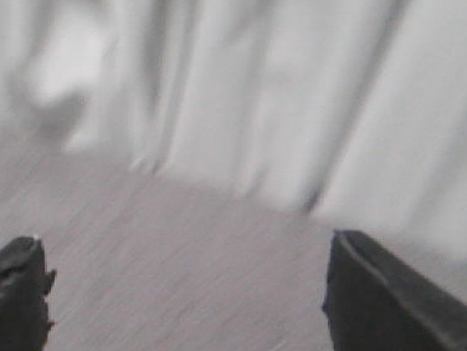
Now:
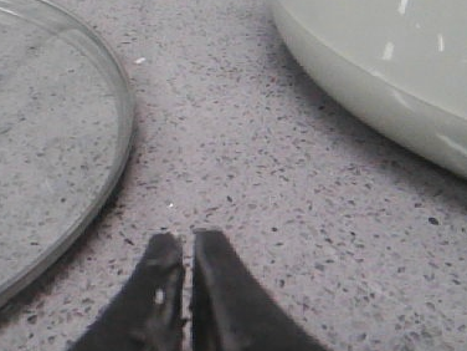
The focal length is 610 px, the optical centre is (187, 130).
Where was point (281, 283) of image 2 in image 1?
out of view
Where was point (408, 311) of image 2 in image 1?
out of view
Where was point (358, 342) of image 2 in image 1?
out of view
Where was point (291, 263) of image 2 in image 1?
out of view
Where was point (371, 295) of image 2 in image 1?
out of view
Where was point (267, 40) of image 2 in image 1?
out of view
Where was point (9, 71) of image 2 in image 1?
out of view
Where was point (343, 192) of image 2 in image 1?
out of view
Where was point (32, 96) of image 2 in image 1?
out of view
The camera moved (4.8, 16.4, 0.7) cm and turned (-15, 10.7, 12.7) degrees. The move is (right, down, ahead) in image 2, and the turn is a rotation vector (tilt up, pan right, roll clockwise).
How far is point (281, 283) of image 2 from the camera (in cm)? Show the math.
Match in image 1: out of view, so can't triangulate
Depth by eye: about 17.6 cm
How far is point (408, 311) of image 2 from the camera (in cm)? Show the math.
Match in image 1: out of view, so can't triangulate
Depth by eye: about 17.2 cm
